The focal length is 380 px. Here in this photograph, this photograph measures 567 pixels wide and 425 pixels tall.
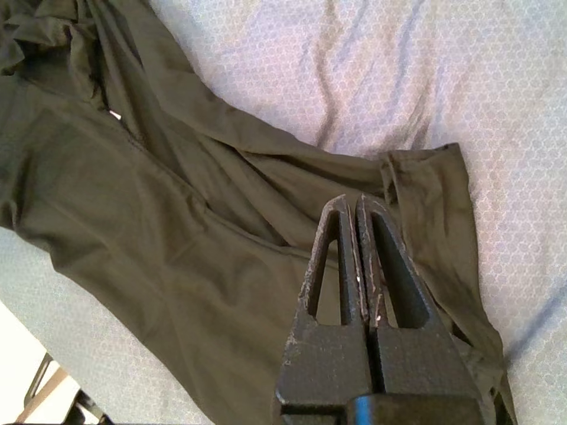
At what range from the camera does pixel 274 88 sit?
34.6 centimetres

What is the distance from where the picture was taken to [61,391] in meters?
0.86

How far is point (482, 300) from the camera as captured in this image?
26.6 cm

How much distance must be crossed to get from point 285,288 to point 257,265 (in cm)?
3.1

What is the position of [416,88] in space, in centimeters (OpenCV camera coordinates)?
(10.7, -10.0, 29.6)

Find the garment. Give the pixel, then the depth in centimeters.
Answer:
(117,207), 37.6 centimeters

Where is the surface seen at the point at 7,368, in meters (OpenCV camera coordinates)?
(-0.839, 0.479, 1.229)

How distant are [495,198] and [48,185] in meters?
0.42

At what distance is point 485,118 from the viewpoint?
10.82 inches

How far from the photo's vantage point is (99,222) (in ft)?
1.25

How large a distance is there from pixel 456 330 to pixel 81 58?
0.42 meters

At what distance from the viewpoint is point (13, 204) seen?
0.41 meters

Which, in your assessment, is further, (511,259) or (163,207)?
(163,207)

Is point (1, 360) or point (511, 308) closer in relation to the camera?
point (511, 308)

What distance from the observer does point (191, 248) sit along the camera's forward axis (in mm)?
342

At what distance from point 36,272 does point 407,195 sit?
38.4cm

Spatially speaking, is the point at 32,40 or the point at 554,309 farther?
the point at 32,40

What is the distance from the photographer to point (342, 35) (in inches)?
12.86
